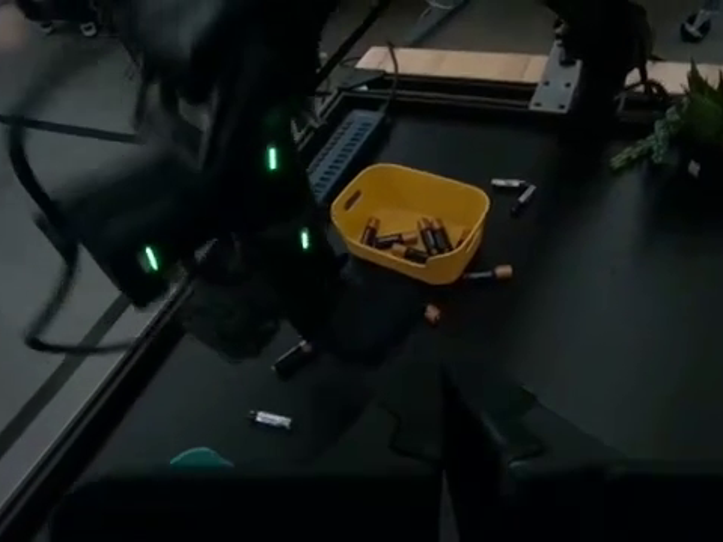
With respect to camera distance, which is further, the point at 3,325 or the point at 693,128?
the point at 3,325

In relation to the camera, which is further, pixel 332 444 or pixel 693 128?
pixel 693 128

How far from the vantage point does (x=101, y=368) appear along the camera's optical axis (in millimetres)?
1608

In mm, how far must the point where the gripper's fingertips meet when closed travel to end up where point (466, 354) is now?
354

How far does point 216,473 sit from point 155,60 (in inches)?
9.98

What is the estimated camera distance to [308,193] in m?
0.305

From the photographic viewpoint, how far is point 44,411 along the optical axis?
60.55 inches

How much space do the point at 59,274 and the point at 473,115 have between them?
6.121 feet

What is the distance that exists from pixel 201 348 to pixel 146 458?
115 millimetres

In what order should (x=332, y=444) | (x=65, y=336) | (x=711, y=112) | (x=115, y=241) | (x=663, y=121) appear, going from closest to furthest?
(x=115, y=241) < (x=332, y=444) < (x=711, y=112) < (x=663, y=121) < (x=65, y=336)

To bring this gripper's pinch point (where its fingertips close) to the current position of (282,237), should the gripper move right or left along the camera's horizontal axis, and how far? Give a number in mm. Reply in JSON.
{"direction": "left", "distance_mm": 64}

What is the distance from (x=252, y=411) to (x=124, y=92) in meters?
3.052

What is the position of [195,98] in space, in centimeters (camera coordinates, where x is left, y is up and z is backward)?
(7.8, 8.2, -23.6)

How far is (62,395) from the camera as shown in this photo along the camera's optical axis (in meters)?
1.564

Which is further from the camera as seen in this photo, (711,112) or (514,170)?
(514,170)

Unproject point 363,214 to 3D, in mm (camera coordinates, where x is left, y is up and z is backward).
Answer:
(-3, 65, -565)

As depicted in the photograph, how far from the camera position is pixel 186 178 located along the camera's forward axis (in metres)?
0.251

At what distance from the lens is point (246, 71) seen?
0.229m

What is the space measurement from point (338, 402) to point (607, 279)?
290 mm

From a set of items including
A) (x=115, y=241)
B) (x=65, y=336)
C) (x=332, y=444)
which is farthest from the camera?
(x=65, y=336)

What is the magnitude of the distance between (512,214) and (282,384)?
1.031ft

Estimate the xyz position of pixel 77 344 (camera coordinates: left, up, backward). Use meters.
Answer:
(0.966, -0.250, -1.710)

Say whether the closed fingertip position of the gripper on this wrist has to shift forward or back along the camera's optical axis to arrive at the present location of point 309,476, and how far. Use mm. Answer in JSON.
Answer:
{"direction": "back", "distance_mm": 74}

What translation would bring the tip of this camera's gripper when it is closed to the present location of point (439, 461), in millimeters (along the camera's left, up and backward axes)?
(7, -3, 49)

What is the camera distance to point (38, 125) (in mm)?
2842

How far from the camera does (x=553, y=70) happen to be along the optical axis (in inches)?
27.23

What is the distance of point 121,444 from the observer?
0.460m
